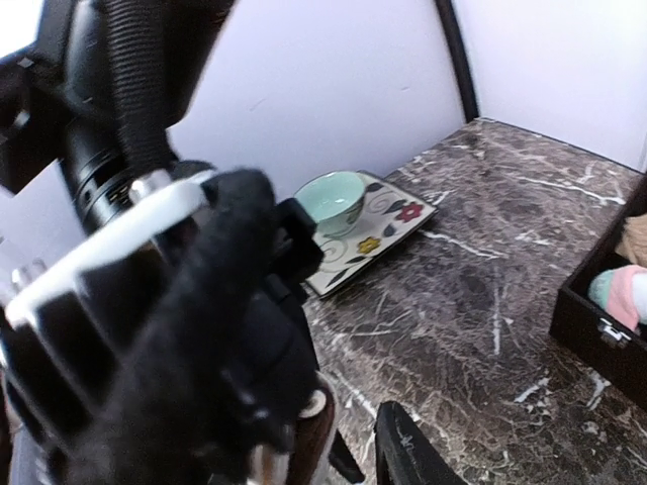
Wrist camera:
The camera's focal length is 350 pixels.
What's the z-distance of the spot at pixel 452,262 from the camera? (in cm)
40.9 centimetres

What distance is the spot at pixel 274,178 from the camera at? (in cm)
57.5 centimetres

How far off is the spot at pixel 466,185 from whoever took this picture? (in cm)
50.2 centimetres

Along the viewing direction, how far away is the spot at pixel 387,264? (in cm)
45.2 centimetres

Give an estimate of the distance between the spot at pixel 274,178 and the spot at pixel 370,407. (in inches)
15.6 inches

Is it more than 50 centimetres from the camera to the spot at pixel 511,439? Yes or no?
no

